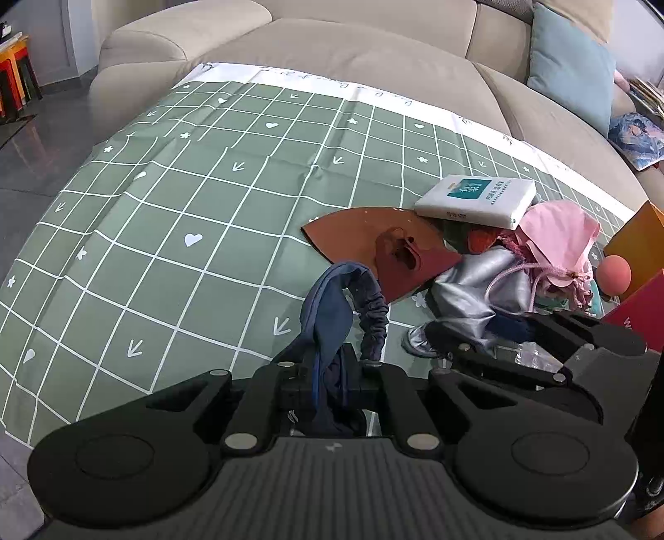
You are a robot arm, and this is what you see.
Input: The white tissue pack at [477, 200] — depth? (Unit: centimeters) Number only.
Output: 23.3
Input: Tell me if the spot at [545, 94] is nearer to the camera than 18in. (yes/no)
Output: no
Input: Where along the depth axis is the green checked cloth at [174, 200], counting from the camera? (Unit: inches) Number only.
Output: 9.7
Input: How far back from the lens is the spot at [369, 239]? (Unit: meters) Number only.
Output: 0.248
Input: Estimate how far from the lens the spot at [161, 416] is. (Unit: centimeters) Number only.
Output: 6.1
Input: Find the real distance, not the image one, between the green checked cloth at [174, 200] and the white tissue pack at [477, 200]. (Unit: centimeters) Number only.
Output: 26.4
